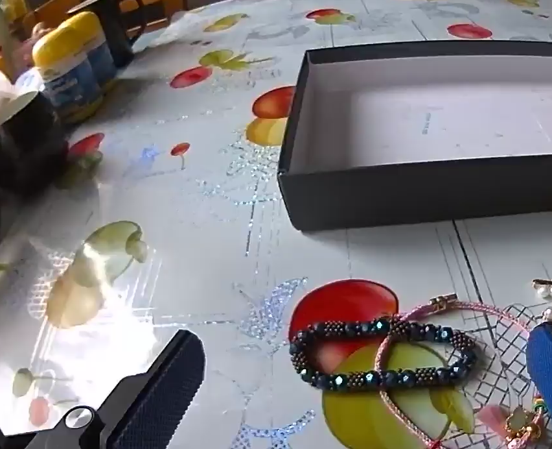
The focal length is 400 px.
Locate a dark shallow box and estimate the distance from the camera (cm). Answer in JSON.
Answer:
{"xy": [495, 181], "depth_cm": 17.5}

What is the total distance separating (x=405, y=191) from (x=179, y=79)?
1.114ft

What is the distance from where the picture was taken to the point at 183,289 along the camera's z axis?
209 mm

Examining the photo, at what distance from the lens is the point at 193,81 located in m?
0.42

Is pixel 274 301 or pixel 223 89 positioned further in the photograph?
pixel 223 89

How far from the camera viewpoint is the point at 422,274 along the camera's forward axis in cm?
18.1

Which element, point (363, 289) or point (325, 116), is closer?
point (363, 289)

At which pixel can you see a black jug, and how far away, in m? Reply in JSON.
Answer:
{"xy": [113, 25], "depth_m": 0.504}

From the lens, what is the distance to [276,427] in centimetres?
14.5

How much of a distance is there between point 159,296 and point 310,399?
10.0cm

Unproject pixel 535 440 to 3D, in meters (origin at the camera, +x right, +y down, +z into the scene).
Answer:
(0.092, 0.083, 0.110)

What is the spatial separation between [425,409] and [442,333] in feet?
0.11

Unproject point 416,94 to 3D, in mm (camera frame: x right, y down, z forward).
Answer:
(110, -106, 295)

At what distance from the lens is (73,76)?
0.39m

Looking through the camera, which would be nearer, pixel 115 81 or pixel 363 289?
pixel 363 289

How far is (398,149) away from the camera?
0.25 metres

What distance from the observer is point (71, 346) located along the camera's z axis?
0.20m

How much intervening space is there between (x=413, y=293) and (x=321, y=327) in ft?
0.15

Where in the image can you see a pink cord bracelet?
[457,414]

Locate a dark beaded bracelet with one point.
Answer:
(385,354)

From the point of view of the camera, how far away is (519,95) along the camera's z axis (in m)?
0.27
